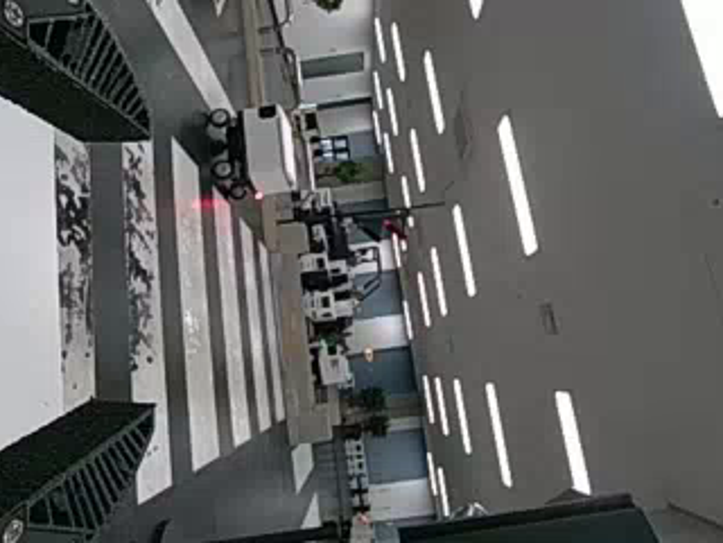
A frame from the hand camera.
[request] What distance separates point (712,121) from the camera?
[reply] About 2.11 meters.
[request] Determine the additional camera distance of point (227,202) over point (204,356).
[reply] About 1.33 meters.
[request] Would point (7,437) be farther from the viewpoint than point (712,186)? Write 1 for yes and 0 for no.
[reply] 0
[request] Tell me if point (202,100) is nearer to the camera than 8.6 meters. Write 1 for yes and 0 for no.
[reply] 1
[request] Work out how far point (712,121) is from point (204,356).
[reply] About 3.16 meters.
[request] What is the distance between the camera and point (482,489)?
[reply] About 7.53 meters.
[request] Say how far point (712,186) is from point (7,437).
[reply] About 2.56 meters.
